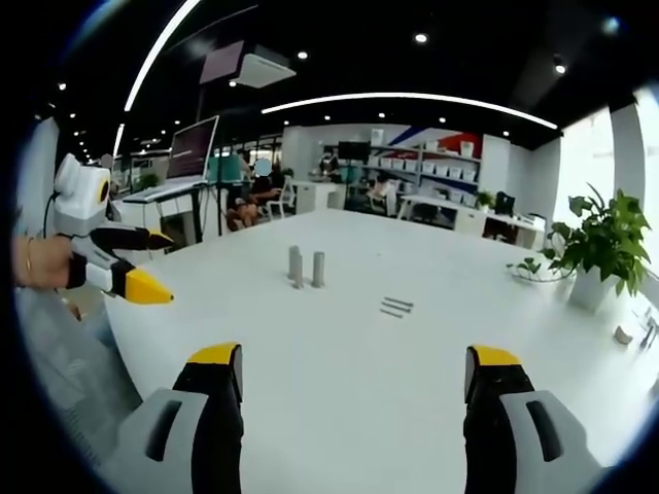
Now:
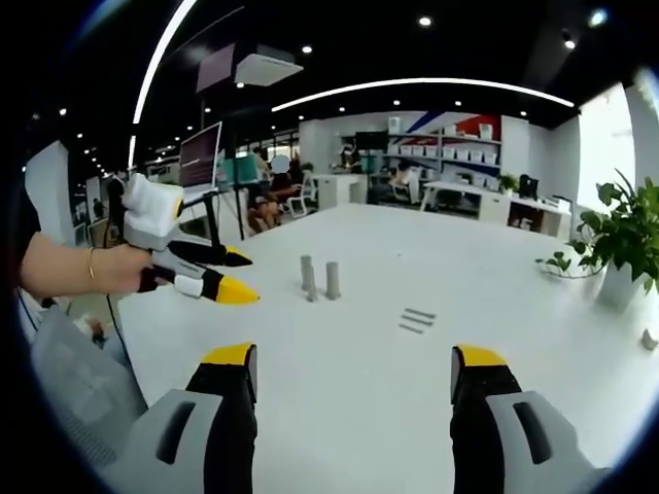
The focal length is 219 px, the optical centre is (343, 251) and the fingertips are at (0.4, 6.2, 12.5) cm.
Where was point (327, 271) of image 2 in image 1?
[314, 260]
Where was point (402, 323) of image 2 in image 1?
[382, 308]
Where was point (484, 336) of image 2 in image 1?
[459, 323]
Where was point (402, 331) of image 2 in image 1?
[382, 316]
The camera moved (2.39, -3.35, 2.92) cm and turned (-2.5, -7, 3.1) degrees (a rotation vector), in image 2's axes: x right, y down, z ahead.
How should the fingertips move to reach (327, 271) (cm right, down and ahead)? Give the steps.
Same point in image 1: (314, 260)
Lens distortion: small
Corrected for the turn = (314, 260) rotated by (2.5, 7, -3.1) degrees = (341, 251)
Disparity in y = 251 - 271 = -20 px
Pixels from centre = 251 - 251 = 0 px
Depth = (focal length × move down - pixels from centre × move ahead) / disparity = (219 × (-3.35) - 0 × 2.92) / (-20) = (-733.65 - 0) / (-20) = -733.65 / (-20) = 36.7 cm
Right of the camera = (x - centre x) × depth / focal length = (327 - 343) × 36.7 / 219 = -2.7 cm
Down from the camera = (y - centre y) × depth / focal length = (271 - 251) × 36.7 / 219 = 3.4 cm
Offset = (right, down, depth) - fingertips = (-2.7, 3.4, 36.7) - (0.4, 6.2, 12.5) = (-3.1, -2.8, 24.2) cm
Would closing now pinch that exact spot? no
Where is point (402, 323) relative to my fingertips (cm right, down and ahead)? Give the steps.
Same point in image 1: (382, 308)
Lens distortion: too large to triangulate
Depth by eye ≈ 31.1 cm
Right of the camera ≈ 8.9 cm
Down from the camera ≈ 10.9 cm
Offset = (right, down, depth) - fingertips = (8.9, 10.9, 31.1) - (0.4, 6.2, 12.5) = (8.5, 4.7, 18.6) cm
Would closing now pinch that exact spot? no
